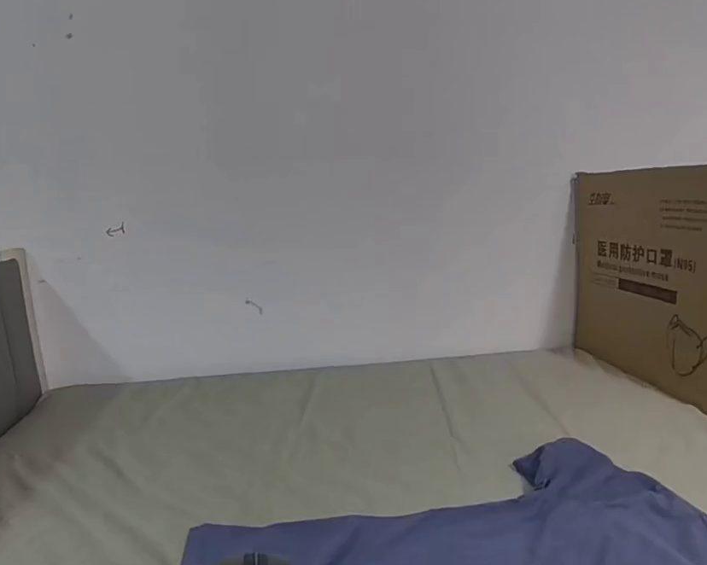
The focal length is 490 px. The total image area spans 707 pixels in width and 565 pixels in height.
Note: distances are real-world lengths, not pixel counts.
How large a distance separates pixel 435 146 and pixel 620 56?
74.1cm

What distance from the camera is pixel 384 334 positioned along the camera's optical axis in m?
1.282

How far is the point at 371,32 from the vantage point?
1.181 m

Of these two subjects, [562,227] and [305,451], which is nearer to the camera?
[305,451]

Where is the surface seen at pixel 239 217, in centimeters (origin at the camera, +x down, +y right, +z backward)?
(-16.6, -27.8, -117.7)

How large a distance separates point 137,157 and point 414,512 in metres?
1.020

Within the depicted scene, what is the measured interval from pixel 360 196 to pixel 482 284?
0.411 metres

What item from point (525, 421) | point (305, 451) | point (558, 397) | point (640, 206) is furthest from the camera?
point (640, 206)

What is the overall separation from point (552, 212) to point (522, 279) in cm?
21.3

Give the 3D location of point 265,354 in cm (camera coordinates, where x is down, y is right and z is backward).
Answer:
(18.6, -22.6, -122.5)

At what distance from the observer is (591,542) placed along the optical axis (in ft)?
1.597

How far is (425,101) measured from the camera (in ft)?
4.032

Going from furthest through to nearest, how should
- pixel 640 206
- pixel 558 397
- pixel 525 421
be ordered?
pixel 640 206, pixel 558 397, pixel 525 421

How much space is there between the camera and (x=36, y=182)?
1057mm

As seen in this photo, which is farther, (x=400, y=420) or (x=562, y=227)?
(x=562, y=227)

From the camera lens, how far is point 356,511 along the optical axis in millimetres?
578

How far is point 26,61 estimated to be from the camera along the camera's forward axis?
101.1cm

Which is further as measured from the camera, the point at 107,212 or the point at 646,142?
the point at 646,142

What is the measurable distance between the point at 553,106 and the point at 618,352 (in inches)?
27.25

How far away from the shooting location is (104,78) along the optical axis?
3.496ft

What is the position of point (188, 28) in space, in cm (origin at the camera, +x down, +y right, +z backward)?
(-66.5, -38.6, -109.2)

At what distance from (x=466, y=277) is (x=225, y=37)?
2.895 ft

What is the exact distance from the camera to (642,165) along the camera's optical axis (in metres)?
1.376
